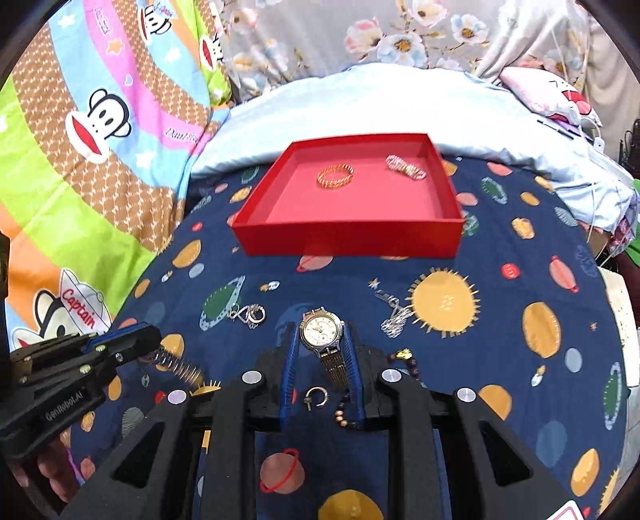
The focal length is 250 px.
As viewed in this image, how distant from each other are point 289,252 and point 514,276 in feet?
0.812

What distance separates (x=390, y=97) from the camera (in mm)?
584

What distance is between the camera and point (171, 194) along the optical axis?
43.1cm

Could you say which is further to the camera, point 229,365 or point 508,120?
point 508,120

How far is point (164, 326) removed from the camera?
0.825ft

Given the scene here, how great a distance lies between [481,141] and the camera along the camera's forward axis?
0.334 meters

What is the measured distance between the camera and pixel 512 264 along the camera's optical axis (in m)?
0.207

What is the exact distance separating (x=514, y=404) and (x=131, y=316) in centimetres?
45.2

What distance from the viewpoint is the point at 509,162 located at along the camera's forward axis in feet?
1.059

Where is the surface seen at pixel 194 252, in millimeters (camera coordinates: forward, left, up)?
(330, 187, 24)

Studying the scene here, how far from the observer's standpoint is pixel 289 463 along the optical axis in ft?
0.470

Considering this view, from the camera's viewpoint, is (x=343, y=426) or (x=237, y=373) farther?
(x=237, y=373)

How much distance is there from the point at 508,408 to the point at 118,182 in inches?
27.51

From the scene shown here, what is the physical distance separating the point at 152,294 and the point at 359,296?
0.285 metres

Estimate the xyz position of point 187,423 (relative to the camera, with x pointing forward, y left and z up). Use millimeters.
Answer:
(58, 42, -48)

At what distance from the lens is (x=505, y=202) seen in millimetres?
270
